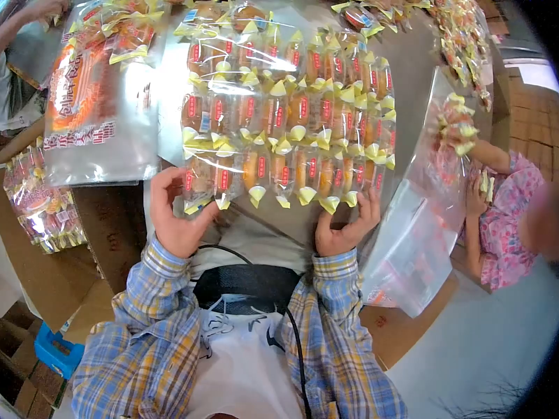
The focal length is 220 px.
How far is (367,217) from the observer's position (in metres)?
0.317

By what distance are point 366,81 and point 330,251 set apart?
297mm

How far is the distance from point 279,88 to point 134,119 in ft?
0.735

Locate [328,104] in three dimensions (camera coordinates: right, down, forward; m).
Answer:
(0.071, -0.143, 0.266)

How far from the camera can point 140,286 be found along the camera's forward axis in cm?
27.5

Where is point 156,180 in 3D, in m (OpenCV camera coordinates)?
(-0.161, -0.038, 0.248)

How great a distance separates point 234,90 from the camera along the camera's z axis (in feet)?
0.763

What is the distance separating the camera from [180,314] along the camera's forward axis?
0.942ft

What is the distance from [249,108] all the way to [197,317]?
1.006ft

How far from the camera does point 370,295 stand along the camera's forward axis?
0.465m

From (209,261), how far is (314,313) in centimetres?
23.1

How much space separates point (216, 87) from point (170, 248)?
0.741ft

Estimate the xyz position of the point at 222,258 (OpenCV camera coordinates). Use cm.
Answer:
(-11.6, 10.0, 42.1)

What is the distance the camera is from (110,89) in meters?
0.221

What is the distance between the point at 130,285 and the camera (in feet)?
0.923

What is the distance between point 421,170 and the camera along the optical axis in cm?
44.3

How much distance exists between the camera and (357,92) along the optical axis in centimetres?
28.2

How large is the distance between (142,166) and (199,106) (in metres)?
0.138
